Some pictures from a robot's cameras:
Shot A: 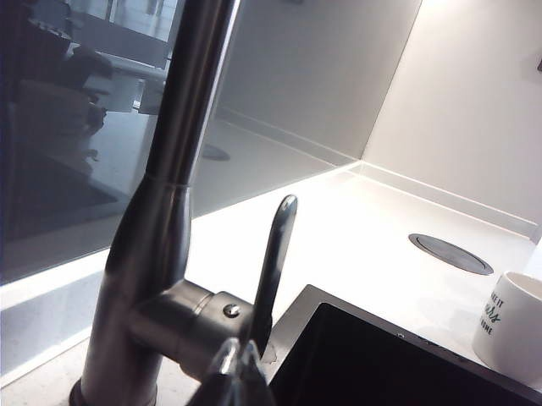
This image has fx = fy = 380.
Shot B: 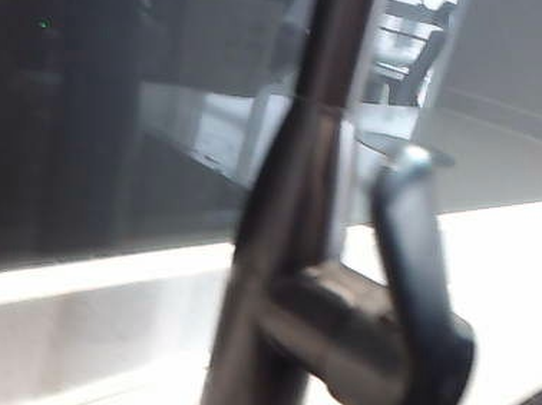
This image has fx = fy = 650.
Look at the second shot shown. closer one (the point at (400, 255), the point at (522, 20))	point at (400, 255)
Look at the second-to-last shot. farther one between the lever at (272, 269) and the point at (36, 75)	point at (36, 75)
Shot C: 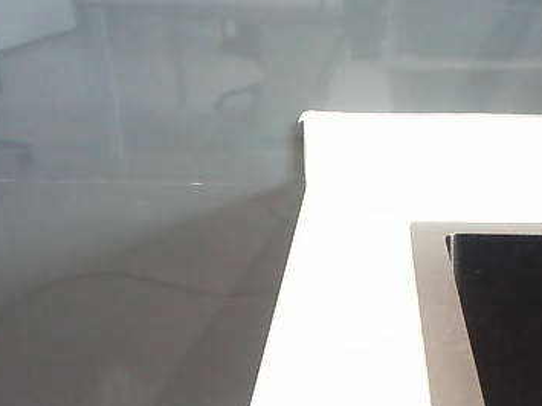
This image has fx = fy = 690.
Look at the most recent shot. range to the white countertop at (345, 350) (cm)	34.6
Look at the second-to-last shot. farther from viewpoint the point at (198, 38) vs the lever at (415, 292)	point at (198, 38)
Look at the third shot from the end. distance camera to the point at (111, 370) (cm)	20.4
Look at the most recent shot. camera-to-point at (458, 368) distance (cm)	32.1
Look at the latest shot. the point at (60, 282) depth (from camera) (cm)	68.3
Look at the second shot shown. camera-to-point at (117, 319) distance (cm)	26.5
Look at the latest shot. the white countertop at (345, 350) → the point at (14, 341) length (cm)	46.5
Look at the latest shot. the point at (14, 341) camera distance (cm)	70.8
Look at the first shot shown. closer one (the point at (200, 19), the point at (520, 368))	point at (200, 19)
